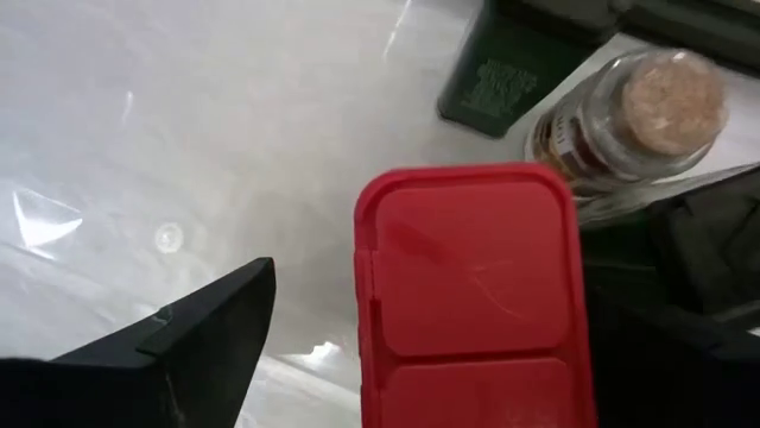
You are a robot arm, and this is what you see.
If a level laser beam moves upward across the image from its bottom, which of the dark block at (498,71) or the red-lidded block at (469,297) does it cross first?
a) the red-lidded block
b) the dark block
a
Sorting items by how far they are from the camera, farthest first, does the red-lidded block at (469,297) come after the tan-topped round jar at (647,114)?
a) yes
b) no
a
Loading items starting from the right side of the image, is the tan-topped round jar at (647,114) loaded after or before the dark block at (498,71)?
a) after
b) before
b
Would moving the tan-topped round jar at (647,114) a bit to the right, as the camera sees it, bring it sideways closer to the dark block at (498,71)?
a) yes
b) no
b
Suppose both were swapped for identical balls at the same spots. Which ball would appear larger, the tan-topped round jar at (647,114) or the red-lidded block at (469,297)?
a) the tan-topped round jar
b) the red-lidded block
b
